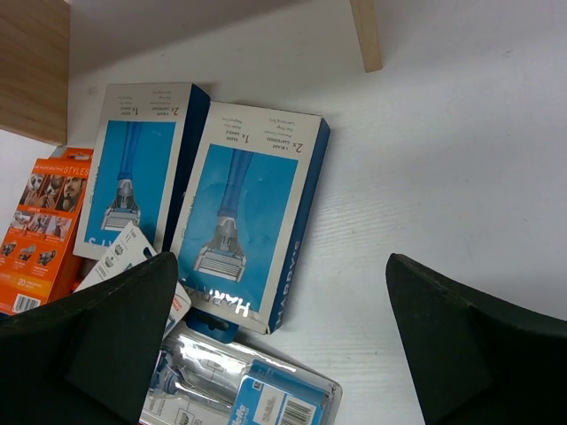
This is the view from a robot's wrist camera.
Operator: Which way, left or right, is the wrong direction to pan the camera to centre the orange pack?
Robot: right
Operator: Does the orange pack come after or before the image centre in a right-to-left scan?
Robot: after
